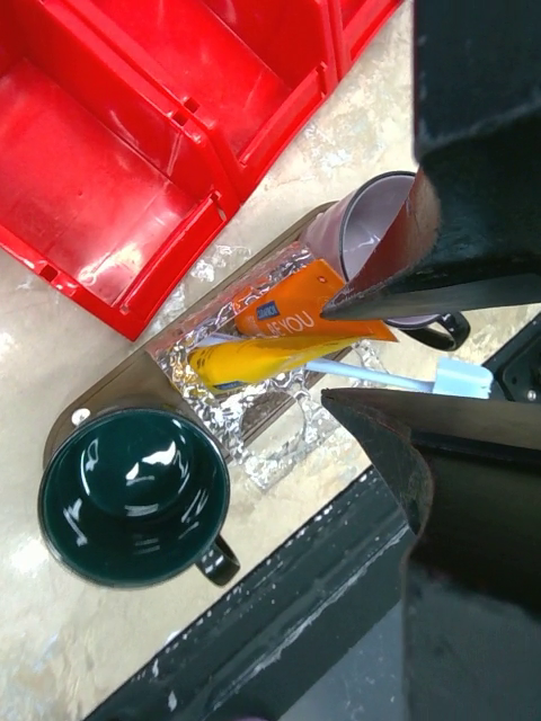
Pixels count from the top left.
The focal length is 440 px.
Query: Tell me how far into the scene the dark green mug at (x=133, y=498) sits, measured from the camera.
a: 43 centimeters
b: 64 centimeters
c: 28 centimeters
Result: c
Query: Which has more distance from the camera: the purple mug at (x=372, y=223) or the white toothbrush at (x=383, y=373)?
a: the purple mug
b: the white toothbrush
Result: a
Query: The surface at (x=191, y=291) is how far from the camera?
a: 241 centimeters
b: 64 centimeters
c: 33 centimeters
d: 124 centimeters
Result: c
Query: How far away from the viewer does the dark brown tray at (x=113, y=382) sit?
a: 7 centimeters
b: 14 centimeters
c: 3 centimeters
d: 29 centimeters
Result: d
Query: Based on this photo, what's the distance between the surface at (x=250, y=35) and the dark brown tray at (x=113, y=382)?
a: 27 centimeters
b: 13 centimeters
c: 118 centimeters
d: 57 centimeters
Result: a
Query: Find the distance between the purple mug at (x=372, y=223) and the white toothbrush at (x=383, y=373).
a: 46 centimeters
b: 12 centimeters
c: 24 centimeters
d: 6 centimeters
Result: b
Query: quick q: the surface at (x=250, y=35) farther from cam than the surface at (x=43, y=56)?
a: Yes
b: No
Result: a
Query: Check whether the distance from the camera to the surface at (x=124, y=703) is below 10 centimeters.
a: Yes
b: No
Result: b
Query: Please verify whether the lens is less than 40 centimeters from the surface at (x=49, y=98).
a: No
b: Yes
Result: b
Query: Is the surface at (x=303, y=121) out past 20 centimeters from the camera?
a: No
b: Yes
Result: b
